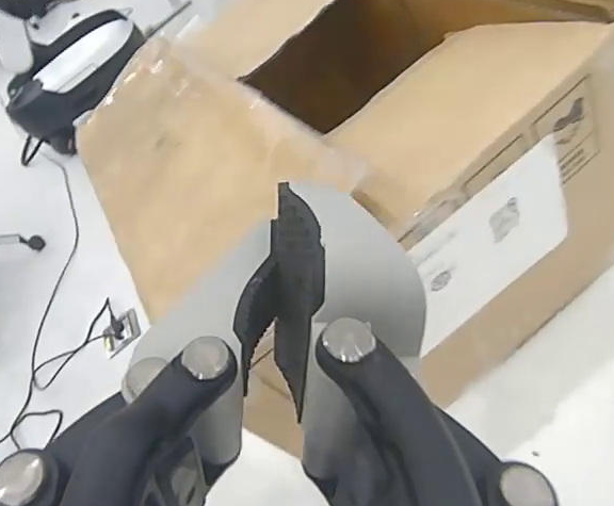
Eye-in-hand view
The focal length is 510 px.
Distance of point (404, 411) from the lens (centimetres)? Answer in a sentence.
The camera is separated from point (404, 411) by 7.9 centimetres.
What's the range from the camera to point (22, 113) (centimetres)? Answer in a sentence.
The depth of point (22, 113) is 200.1 centimetres.
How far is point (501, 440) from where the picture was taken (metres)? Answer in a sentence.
The camera is separated from point (501, 440) by 0.289 metres.
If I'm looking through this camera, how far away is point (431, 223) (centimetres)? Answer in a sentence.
The camera sees point (431, 223) at a depth of 20.9 centimetres.
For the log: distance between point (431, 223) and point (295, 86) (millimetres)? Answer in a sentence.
Point (295, 86) lies at a distance from point (431, 223) of about 209 millimetres.
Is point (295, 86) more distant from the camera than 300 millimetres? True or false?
True.
